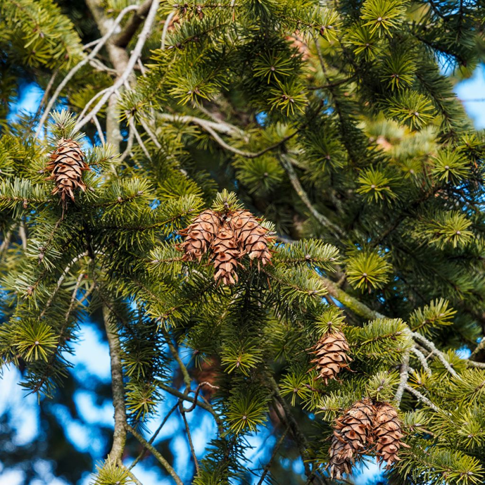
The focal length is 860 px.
<question>how long is the thing, the brown pine cone at <350, 437>
Reply in plain English.</question>
<answer>Best guess, 0.087 metres.</answer>
<question>What's the minimum gripper opening that fits around the brown pine cone at <350, 437>? Reply in plain English.</question>
<answer>About 0.038 metres, judging by the image.</answer>
<question>Tell which is farther away: the brown pine cone at <350, 437> or the tree branch at <116, 389>. Reply in plain English.</question>
<answer>The tree branch.</answer>
